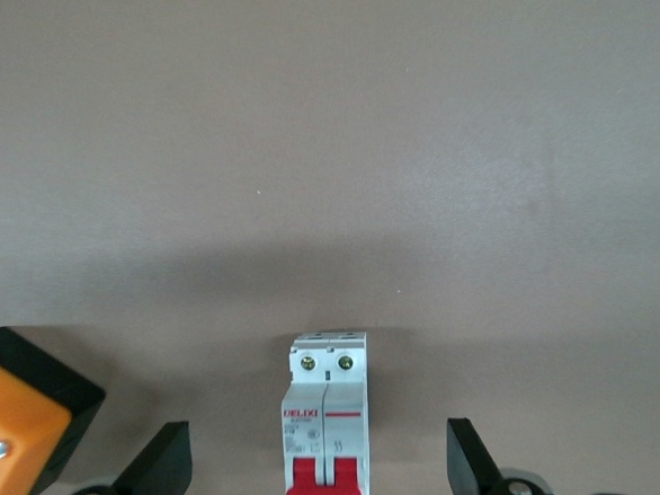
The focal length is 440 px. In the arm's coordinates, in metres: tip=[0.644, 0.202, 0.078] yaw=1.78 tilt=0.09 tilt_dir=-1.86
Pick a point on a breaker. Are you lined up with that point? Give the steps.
Breaker: pixel (326, 420)
Where the gripper would land: (325, 404)
Error right in the image ~ 0.001 m
Error up in the image ~ -0.005 m
Image right, in the arm's axes = (cos(yaw), sin(yaw)) = (cos(1.78), sin(1.78)) = (-0.208, 0.978)
Image up, in the arm's axes = (-sin(yaw), cos(yaw)) = (-0.978, -0.208)
Move = error right * image right + error up * image up = 0.001 * (-0.208, 0.978) + (-0.005) * (-0.978, -0.208) = (0.005, 0.002) m
Target = tip + move = (0.644, 0.202) + (0.005, 0.002) = (0.649, 0.204) m
Distance to move = sqrt(0.005**2 + 0.002**2) = 0.005 m
Lined up (within 0.02 m)? 0.005 < 0.02, so yes
